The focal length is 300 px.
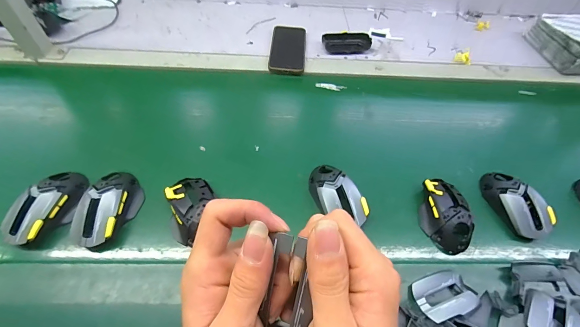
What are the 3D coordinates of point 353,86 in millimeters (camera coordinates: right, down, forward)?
(134, -162, 637)

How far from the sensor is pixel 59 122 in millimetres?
675

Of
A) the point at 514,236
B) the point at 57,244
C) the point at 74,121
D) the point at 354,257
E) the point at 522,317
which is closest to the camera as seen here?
the point at 354,257

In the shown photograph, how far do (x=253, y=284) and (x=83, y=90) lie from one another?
0.724 metres

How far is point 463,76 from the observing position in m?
0.669

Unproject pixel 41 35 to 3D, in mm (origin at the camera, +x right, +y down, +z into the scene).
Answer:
(-498, -255, 605)

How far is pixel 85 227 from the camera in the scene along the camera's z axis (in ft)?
1.331

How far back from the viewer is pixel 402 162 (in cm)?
53.7

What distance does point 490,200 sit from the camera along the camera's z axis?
488 millimetres

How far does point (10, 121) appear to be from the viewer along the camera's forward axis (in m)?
0.609

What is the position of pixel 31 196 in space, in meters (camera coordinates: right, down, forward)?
(-0.352, 0.045, 0.411)

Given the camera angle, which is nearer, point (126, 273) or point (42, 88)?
point (126, 273)

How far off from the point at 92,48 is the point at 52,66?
3.38 inches

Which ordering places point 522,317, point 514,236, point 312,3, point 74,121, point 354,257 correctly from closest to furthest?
point 354,257
point 522,317
point 514,236
point 74,121
point 312,3

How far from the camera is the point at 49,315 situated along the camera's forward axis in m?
0.356

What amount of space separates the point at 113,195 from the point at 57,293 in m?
0.132

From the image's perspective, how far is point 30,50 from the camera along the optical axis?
0.597 meters

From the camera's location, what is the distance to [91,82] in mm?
692

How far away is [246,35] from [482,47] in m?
0.561

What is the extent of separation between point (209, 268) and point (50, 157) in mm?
732

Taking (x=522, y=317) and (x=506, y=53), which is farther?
(x=506, y=53)

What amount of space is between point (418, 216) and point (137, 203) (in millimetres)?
431

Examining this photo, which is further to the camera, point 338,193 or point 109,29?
point 109,29
